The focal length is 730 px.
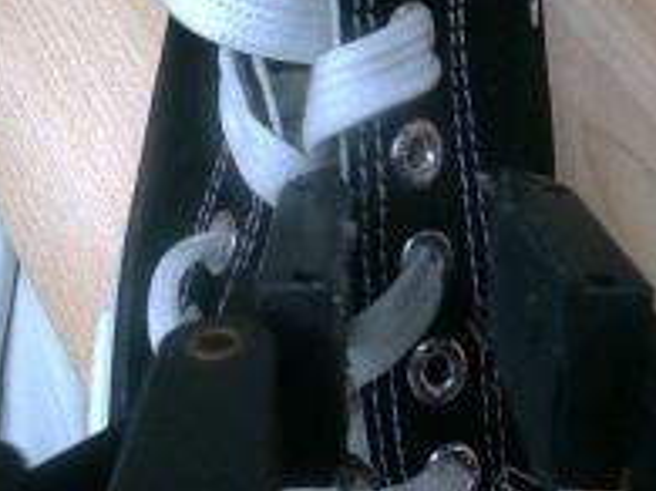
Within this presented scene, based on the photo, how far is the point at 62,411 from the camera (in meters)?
0.225

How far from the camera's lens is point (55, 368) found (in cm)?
22.6

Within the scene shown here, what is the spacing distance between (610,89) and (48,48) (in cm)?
13.6

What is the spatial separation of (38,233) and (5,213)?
0.010 metres

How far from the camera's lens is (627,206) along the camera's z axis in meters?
0.157

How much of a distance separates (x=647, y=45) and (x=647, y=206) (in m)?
0.037

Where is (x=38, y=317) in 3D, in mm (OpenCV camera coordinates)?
(-88, 22, 229)

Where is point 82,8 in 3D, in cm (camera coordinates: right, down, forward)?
(-6.2, -6.0, 18.2)

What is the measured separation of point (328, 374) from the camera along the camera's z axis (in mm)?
77

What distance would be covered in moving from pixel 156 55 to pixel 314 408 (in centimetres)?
12.5

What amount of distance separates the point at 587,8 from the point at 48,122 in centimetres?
13.1

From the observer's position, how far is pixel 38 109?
180mm

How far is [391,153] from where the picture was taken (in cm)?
9.4

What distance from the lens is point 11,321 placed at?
0.756 ft

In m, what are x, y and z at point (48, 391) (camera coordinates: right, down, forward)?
(-0.084, 0.044, 0.226)

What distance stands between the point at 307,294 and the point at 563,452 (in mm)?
32

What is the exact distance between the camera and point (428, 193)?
0.096 meters

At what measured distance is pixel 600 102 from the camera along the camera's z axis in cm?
16.0
